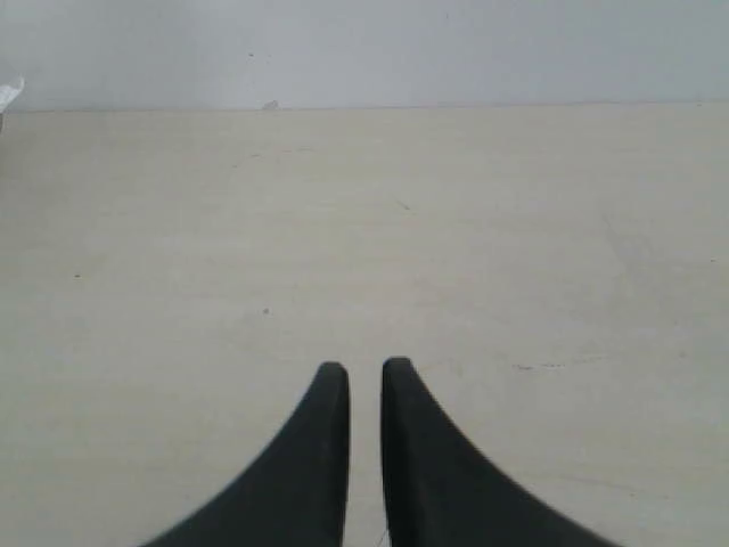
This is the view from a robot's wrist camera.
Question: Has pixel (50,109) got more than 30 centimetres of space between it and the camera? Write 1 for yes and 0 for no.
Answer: 1

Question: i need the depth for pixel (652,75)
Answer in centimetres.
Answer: 60.6

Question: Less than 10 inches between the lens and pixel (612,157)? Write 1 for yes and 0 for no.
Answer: 0

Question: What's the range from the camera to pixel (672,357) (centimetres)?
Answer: 34.1

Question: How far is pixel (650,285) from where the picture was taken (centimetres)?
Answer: 39.2

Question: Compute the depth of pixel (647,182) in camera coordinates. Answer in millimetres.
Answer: 500

